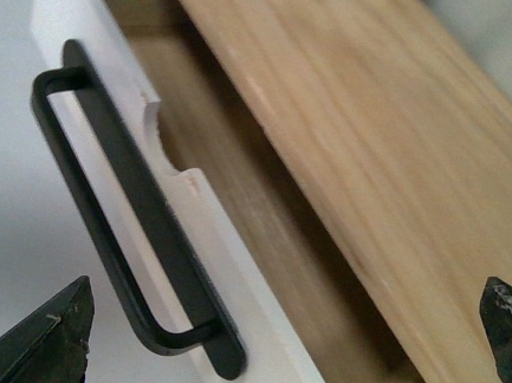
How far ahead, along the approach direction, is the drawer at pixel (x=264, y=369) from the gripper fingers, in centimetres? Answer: approximately 5.8 cm
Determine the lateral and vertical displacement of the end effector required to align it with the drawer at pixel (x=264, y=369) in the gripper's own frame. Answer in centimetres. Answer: 0.2 cm right / 9.9 cm down
